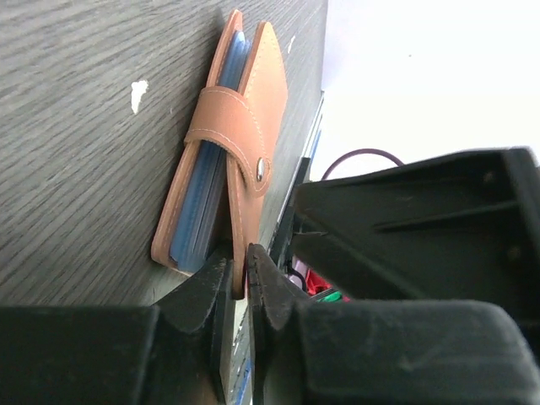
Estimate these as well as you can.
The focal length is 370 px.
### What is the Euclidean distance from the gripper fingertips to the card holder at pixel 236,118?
5.3 cm.

